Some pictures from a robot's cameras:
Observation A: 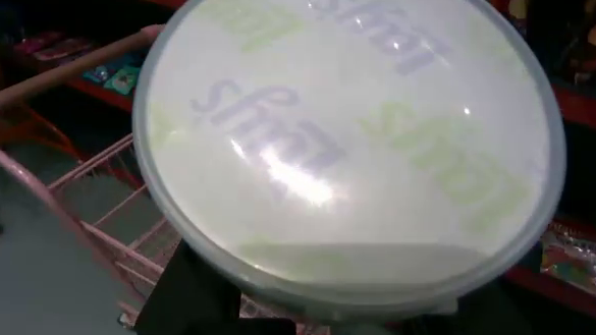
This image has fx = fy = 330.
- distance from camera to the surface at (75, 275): 115.0 cm
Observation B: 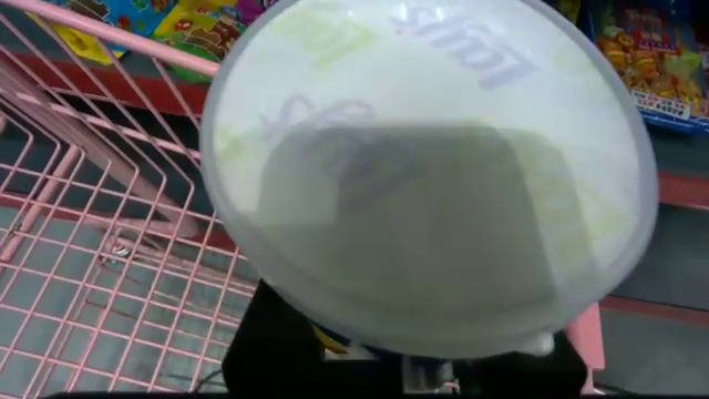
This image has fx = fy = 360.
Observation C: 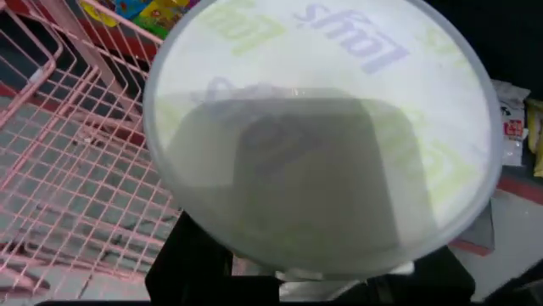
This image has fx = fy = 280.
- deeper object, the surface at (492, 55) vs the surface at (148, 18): the surface at (492, 55)
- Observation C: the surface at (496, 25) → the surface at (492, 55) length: 9.3 cm
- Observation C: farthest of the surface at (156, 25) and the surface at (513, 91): the surface at (513, 91)
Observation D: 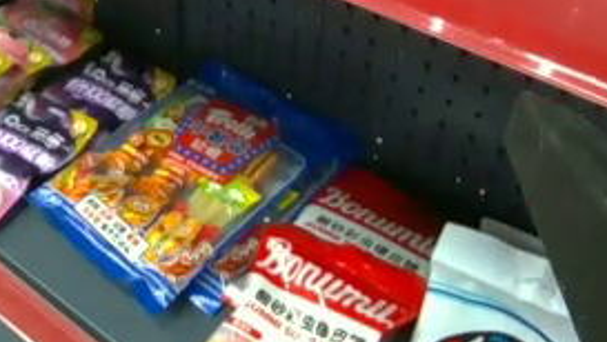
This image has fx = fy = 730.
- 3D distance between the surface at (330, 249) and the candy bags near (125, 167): 18.6 cm
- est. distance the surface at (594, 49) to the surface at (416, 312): 37.6 cm
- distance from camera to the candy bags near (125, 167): 61.1 cm
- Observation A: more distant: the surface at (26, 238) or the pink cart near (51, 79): the surface at (26, 238)
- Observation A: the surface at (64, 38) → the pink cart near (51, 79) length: 104.1 cm
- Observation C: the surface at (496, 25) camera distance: 64.9 cm
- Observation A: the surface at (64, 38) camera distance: 132.0 cm
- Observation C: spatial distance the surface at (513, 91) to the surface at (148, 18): 92.0 cm
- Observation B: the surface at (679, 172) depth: 42.7 cm
